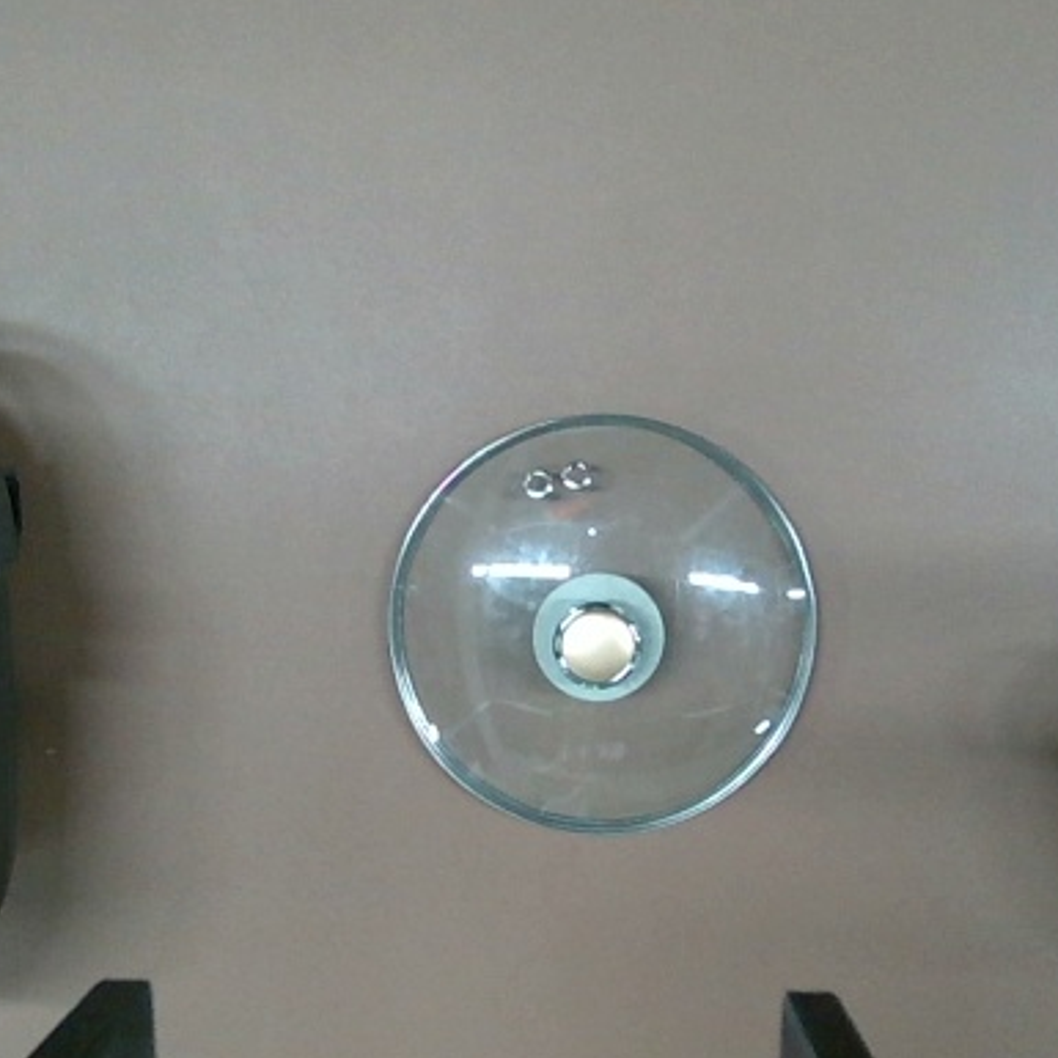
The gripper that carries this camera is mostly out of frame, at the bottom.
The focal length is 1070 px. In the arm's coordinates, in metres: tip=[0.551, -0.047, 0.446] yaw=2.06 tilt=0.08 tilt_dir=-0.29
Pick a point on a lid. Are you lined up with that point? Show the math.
Lid: at (603, 622)
Going straight down, the gripper lands at: (558, 657)
Error right in the picture ≈ 0.024 m
Error up in the picture ≈ 0.019 m
Picture right, in the arm's axes = (cos(yaw), sin(yaw)) = (cos(2.06), sin(2.06)) = (-0.470, 0.883)
Picture up, in the arm's axes = (-sin(yaw), cos(yaw)) = (-0.883, -0.470)
Move = error right × picture right + error up × picture up = 0.024 × (-0.470, 0.883) + 0.019 × (-0.883, -0.470) = (-0.028, 0.012) m
New position = tip + move = (0.551, -0.047) + (-0.028, 0.012) = (0.523, -0.035) m
Length of the move = √((-0.028)² + 0.012²) = 0.030 m
Lined up (within 0.02 m)? 0.030 ≥ 0.02, so no
